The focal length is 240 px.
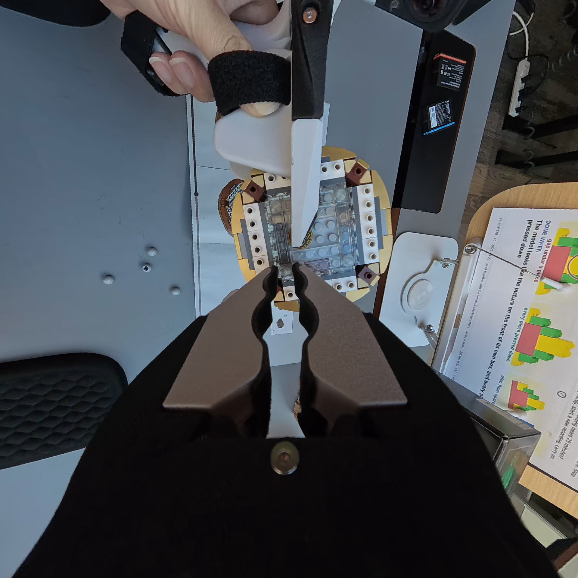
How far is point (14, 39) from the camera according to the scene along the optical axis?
0.705 feet

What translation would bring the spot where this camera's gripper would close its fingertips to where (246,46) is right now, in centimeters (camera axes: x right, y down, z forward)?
(-1.8, -10.0, -4.0)

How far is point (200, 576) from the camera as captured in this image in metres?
0.04

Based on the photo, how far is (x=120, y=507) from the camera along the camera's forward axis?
0.04 metres

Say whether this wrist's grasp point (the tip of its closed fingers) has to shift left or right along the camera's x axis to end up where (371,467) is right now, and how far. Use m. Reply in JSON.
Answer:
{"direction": "right", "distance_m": 0.018}

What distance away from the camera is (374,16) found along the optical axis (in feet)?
1.05

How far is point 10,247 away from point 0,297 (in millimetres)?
55

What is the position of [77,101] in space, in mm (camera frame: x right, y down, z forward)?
(-209, -185, 239)

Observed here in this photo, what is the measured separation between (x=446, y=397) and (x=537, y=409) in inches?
13.07

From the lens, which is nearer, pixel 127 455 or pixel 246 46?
pixel 127 455

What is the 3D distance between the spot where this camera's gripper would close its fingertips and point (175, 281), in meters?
0.22

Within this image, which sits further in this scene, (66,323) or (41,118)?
(66,323)

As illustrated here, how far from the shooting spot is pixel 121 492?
4.5cm

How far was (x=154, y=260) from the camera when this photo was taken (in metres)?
0.30

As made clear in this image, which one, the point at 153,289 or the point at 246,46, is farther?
the point at 153,289

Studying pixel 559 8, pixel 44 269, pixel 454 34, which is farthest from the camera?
pixel 559 8

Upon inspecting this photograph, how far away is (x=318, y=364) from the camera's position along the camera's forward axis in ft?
0.25

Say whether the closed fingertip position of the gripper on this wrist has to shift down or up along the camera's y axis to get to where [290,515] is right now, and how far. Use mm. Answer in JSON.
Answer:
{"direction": "down", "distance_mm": 53}

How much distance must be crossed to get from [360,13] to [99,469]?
0.49 meters

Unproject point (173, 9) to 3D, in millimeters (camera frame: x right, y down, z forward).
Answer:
(-52, -125, 109)

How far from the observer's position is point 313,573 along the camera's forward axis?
0.04 metres

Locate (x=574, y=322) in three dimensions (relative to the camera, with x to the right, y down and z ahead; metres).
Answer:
(0.292, 0.034, 0.248)

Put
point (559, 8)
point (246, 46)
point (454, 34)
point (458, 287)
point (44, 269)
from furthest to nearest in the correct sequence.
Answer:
point (559, 8), point (454, 34), point (458, 287), point (44, 269), point (246, 46)

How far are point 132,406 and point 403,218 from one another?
45.5 cm

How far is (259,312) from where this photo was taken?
0.10 metres

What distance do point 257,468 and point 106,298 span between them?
0.32 metres

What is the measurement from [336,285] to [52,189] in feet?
1.00
